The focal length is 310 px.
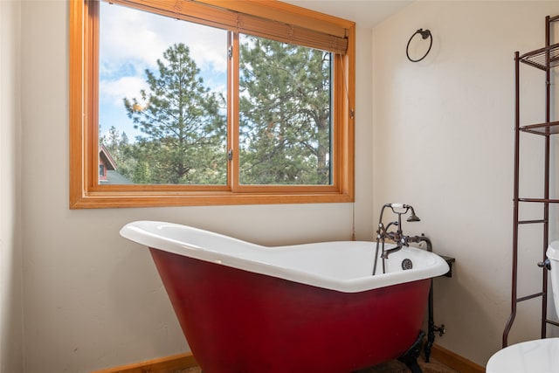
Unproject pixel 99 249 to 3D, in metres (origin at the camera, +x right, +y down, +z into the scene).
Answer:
(-0.90, 0.31, 1.55)

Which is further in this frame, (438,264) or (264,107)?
(264,107)

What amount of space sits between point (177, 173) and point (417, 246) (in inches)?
60.0

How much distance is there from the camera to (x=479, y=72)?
1.60 meters

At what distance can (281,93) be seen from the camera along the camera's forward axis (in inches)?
84.3

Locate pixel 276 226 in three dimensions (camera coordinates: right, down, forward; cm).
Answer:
(-2, 25, 197)

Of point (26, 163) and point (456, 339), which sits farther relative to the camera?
point (456, 339)

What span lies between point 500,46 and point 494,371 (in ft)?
4.73

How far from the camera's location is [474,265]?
5.32ft

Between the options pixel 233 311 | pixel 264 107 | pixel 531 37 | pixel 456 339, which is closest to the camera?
pixel 233 311

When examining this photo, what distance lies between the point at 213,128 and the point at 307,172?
72 cm

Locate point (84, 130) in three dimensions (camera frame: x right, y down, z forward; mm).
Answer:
(-970, -278, 1554)

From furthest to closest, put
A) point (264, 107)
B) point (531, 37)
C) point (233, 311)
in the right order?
point (264, 107) > point (531, 37) > point (233, 311)

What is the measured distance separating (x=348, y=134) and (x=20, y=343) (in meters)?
2.14

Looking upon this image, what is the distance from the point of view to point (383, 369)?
5.46ft

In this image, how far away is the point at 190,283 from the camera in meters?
1.15

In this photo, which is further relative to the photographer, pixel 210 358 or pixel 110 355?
pixel 110 355

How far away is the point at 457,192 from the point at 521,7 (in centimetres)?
91

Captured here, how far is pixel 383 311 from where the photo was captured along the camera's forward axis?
4.35 ft

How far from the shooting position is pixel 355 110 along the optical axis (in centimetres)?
225

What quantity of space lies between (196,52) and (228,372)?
1706 mm

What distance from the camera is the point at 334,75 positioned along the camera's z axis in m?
2.28

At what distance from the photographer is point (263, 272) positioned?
1.06 m
